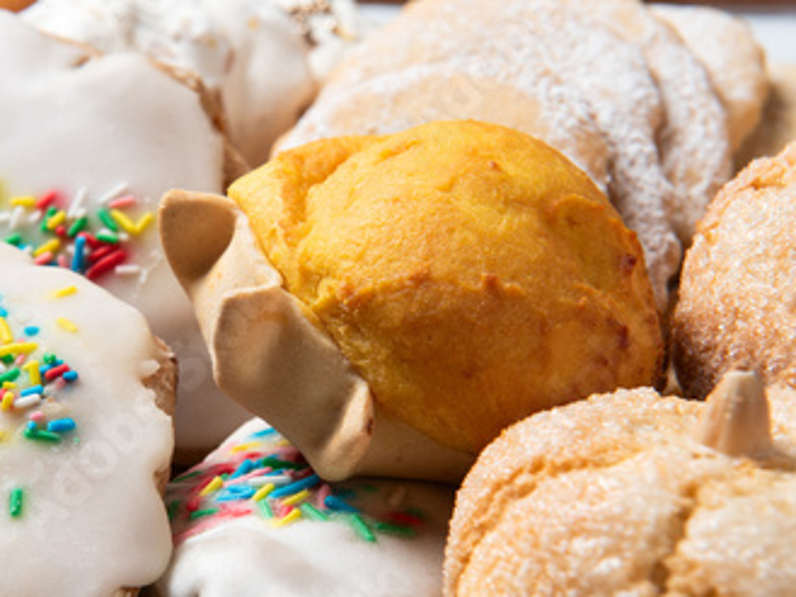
How far does the camera sit from the pastry seen at (412,296)? -> 271 millimeters.
How far does the camera sit from the point at (560,245)? -> 279 millimeters.
How far does the camera sit from the point at (390,114)? -> 346 millimeters.
How far does the camera sit from the point at (93,528)? -> 278 millimeters.
